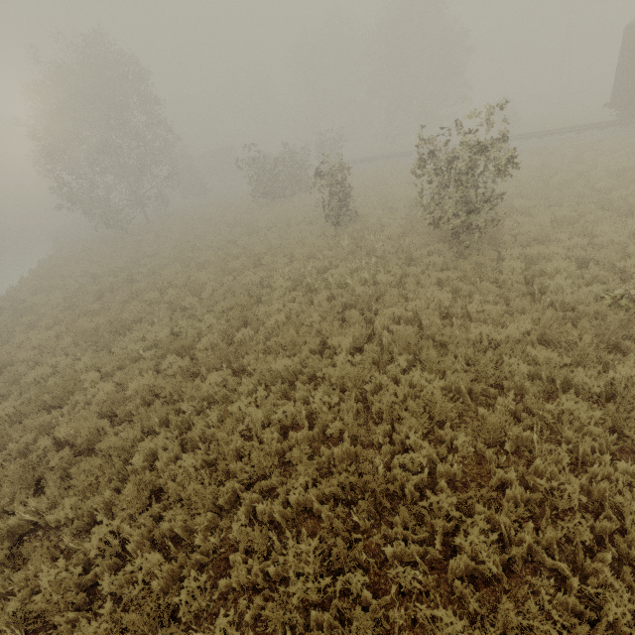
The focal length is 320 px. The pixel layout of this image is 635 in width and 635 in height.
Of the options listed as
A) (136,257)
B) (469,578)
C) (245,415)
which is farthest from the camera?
(136,257)

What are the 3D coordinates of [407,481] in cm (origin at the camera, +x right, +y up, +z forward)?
(134, -245, 473)

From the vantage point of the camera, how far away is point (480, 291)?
808cm

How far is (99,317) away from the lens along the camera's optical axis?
12.1 meters

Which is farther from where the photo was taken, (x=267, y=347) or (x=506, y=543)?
(x=267, y=347)

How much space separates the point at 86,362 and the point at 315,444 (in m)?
7.97

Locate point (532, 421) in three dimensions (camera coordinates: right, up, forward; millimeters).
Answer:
(3409, -1646, 5039)

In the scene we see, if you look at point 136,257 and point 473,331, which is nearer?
point 473,331

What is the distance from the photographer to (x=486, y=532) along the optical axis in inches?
153

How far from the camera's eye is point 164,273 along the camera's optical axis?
15805mm

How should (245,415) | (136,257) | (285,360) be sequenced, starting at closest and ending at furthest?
(245,415)
(285,360)
(136,257)

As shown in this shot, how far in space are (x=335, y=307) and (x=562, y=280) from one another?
555 centimetres

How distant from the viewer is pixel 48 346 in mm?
11555

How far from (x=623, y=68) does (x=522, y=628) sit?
26157 mm

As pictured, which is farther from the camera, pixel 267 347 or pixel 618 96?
pixel 618 96

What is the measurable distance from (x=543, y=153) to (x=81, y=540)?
26734mm

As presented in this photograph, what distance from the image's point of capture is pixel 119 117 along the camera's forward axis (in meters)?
25.2

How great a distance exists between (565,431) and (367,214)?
13729mm

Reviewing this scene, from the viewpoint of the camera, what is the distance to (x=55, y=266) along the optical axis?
24.5 metres
